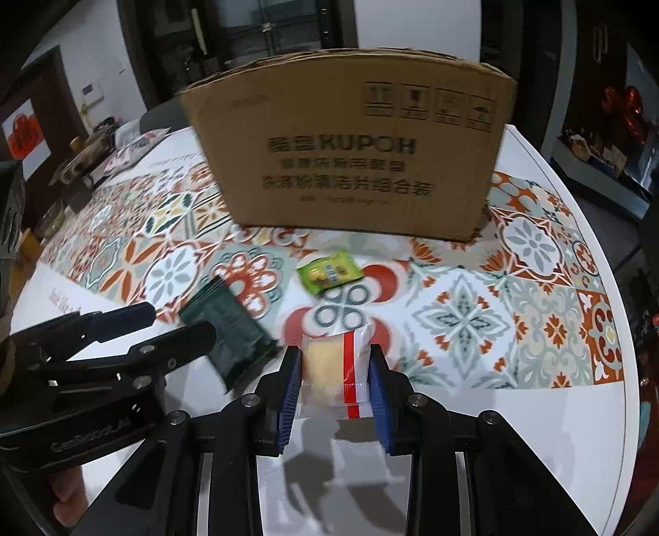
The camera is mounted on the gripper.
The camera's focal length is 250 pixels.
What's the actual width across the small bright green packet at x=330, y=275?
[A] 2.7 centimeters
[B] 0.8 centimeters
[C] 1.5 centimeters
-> [A] 2.7 centimeters
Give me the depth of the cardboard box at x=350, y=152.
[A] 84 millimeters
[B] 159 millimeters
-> [B] 159 millimeters
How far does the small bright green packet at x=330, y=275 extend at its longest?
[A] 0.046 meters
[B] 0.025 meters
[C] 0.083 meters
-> [A] 0.046 meters
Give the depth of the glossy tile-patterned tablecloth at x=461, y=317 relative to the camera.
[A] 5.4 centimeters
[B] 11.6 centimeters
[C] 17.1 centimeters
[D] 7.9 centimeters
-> [C] 17.1 centimeters
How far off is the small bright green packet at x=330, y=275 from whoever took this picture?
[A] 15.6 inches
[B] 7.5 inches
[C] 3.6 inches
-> [B] 7.5 inches
